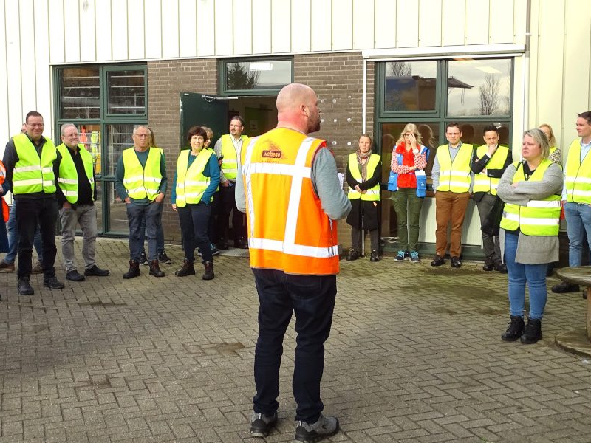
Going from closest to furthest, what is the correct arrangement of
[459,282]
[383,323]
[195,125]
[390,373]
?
[390,373]
[383,323]
[459,282]
[195,125]

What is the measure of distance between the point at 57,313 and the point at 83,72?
6.87 m

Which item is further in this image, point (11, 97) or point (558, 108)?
point (11, 97)

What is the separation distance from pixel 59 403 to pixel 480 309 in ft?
15.2

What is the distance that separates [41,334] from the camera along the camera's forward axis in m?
6.66

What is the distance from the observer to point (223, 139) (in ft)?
35.7

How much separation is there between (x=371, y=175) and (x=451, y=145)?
1222mm

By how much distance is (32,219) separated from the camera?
27.5 ft

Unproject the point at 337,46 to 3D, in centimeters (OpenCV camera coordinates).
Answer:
(64, -268, 1122)

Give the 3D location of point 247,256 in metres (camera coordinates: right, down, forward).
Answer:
(-0.73, 0.54, 11.20)

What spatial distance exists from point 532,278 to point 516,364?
87cm

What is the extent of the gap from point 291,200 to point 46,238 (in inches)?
209

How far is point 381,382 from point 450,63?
21.8 feet

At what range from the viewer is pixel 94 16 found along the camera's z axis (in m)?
12.8

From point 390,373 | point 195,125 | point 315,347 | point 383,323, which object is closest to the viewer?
point 315,347

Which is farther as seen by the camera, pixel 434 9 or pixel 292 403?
pixel 434 9

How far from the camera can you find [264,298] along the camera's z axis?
4385 mm

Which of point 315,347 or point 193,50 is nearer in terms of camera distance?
point 315,347

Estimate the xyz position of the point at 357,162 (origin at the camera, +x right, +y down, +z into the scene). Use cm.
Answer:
(92, -87, 1085)

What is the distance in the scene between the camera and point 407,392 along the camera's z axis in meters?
5.18

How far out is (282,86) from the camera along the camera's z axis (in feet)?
38.6

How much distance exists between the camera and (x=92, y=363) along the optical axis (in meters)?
5.78

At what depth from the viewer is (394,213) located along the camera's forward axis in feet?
37.2
